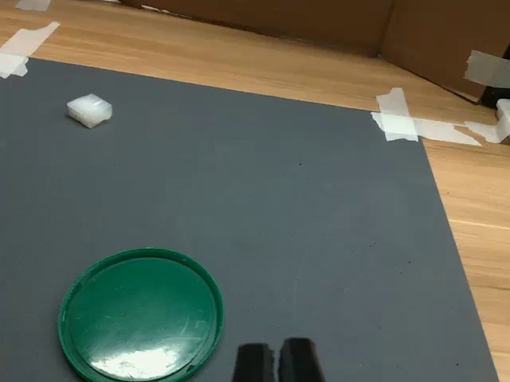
* **camera-nearest of the tiny white plastic terminal block near column 89, row 109 and the round dark-green plastic lid:** The round dark-green plastic lid
* **the tiny white plastic terminal block near column 89, row 109 aperture needed:** 29 mm
